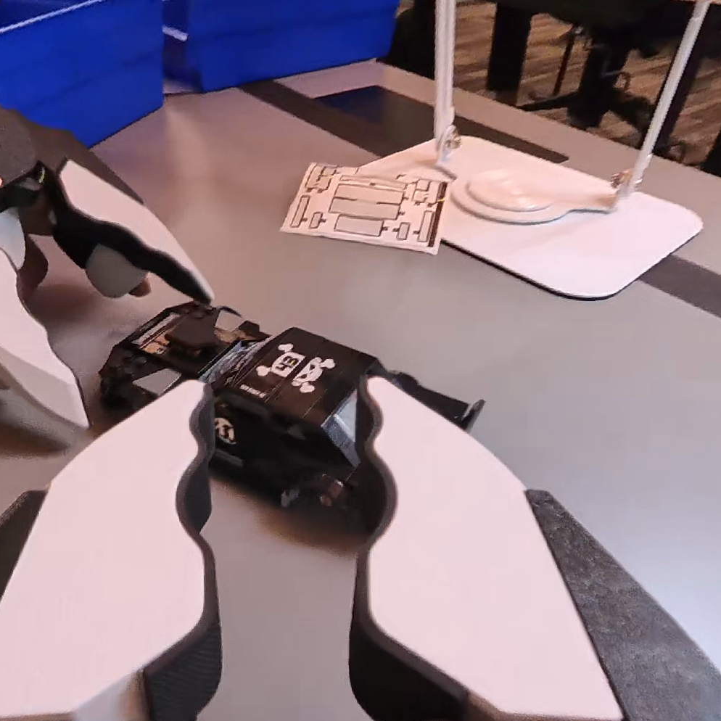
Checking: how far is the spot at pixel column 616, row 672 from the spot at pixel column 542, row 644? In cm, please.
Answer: 0.8 cm
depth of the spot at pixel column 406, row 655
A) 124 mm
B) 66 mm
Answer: B
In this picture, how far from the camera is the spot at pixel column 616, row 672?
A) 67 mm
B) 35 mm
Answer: A
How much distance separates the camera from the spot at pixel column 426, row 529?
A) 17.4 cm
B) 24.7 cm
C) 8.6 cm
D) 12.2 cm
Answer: C
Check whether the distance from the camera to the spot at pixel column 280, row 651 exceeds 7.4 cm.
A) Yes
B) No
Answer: A
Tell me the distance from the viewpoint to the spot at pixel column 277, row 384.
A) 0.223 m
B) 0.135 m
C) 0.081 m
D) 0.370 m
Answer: A
